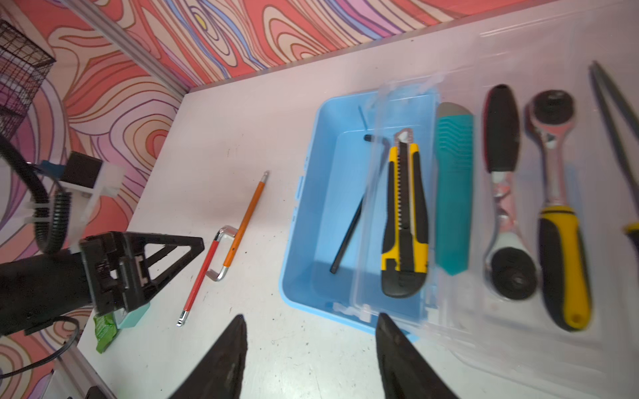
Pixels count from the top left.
Q: Guess how far point (538, 263) is from the lens.
A: ~5.4 inches
Q: Estimate the camera's range to point (362, 122).
A: ~13.9 inches
Q: How far away from the viewer does point (172, 223) sit?
A: ~20.8 inches
Q: Of the yellow utility knife at (405, 221) and the light blue tool kit case at (293, 241), which sits deeper in the scene?
A: the light blue tool kit case
Q: Range to the teal knife at (451, 193)?
A: ~7.9 inches
Q: How far from the black hex key at (348, 235) is point (522, 170)?
A: ~7.7 inches
